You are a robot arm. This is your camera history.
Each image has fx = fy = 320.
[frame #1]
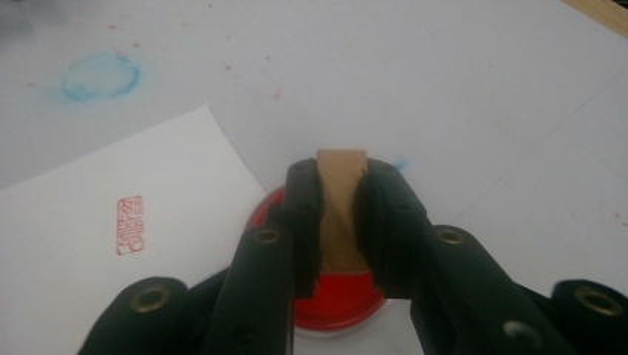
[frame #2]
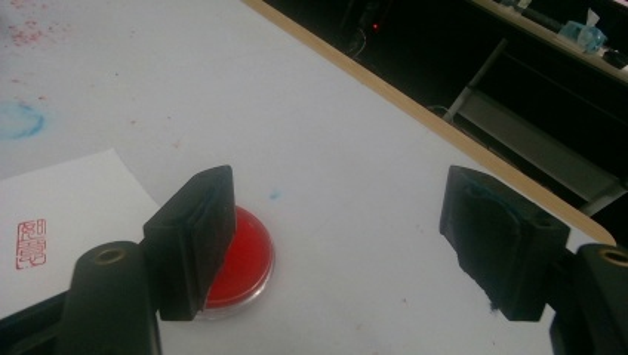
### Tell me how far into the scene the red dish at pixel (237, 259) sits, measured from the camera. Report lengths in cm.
approx. 20.4 cm

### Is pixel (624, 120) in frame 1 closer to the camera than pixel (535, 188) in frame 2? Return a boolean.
true

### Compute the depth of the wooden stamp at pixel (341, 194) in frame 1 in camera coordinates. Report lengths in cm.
approx. 9.9 cm

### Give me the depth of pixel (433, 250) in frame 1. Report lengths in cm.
approx. 6.8 cm

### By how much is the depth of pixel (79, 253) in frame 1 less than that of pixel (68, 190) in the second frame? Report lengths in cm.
5.5 cm

